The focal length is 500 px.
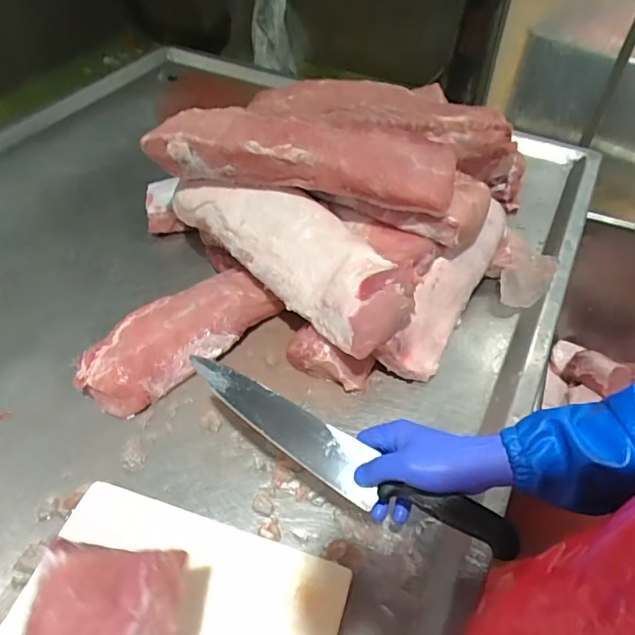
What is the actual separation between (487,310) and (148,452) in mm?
521

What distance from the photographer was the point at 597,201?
1.69 metres

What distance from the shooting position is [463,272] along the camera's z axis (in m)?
0.73

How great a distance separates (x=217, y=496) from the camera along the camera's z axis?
1.885 ft

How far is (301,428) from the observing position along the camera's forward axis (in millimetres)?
505

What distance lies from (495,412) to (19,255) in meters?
0.80

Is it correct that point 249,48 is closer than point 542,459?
No

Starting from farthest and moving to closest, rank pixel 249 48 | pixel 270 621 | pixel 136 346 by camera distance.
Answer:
pixel 249 48 → pixel 136 346 → pixel 270 621

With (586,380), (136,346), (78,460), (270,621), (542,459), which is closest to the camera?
(542,459)

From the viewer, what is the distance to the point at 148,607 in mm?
363

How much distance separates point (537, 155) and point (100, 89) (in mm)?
1029

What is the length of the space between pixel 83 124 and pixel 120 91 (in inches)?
5.61

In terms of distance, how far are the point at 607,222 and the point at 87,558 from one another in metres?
1.20

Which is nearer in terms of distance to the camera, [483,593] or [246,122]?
[483,593]

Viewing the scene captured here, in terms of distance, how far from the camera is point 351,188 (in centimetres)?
66.1

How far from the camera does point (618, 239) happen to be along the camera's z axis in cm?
115.6

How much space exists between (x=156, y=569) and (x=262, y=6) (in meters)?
1.99

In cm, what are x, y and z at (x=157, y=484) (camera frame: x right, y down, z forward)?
(-18.8, 19.6, 58.5)

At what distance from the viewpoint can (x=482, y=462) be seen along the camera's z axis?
0.43 m

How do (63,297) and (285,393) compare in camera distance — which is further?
(63,297)

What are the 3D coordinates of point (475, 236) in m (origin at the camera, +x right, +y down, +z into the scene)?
(0.224, -0.114, 0.703)

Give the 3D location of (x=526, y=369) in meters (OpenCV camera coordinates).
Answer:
(0.280, 0.069, 0.665)

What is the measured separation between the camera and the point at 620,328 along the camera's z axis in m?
1.31
